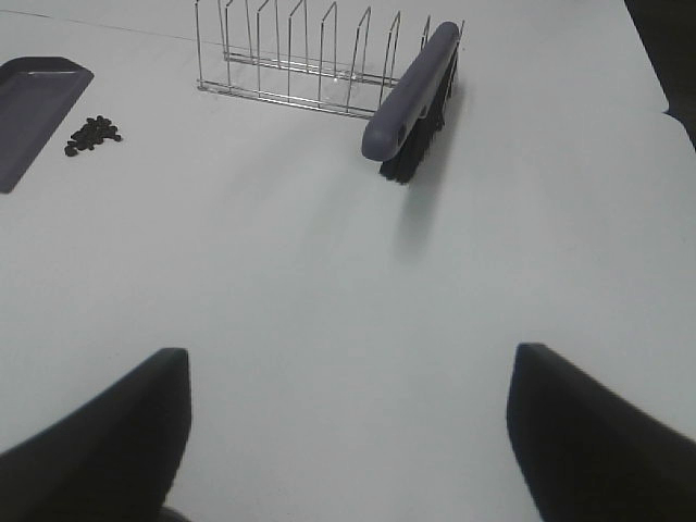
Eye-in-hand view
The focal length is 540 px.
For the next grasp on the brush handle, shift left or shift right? Right.
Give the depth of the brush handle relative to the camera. About 43.3 cm.
